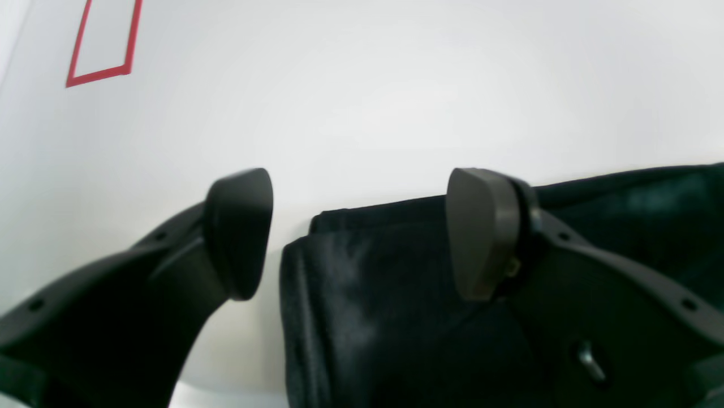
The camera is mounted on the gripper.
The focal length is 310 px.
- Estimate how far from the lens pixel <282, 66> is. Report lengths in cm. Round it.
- roughly 25 centimeters
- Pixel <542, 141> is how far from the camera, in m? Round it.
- roughly 0.18 meters
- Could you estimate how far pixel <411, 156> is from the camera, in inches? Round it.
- roughly 8 inches
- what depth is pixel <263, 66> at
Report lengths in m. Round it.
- roughly 0.26 meters
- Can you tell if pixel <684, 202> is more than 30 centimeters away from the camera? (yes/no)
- no
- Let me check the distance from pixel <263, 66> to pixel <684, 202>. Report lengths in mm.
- roughly 295 millimeters
